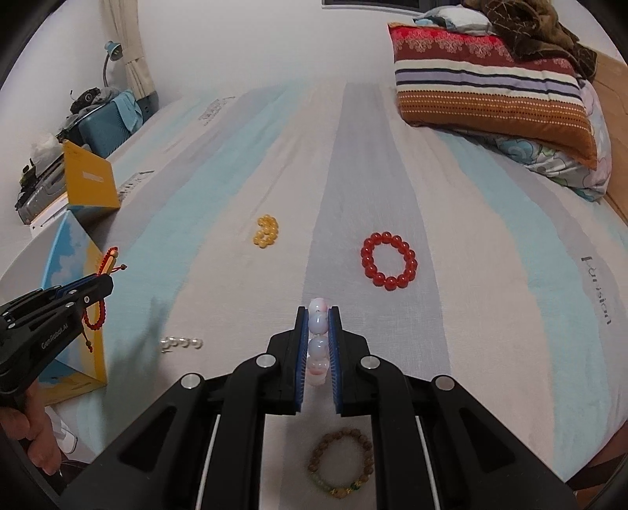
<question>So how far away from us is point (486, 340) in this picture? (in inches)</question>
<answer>7.9 inches</answer>
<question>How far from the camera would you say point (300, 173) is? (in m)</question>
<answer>0.424 metres</answer>
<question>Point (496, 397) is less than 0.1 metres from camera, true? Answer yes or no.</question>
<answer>no</answer>
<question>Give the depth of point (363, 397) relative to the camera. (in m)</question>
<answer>0.063 metres</answer>
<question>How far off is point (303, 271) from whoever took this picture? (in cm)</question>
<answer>27.2 centimetres</answer>
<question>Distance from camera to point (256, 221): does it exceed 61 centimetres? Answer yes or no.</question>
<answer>no</answer>
